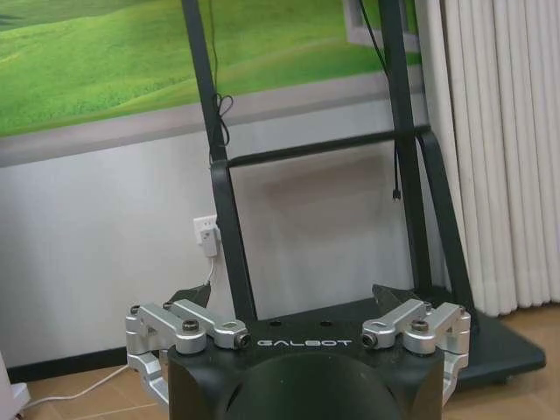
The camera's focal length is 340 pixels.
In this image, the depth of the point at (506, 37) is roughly 884 millimeters.
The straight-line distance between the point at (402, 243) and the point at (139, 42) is 1000 millimeters.
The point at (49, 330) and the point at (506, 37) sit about 1577 millimeters from each other.
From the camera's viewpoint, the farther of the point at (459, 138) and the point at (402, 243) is the point at (402, 243).
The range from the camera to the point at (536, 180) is 935 millimeters.
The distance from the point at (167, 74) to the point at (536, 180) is 1083 millimeters.
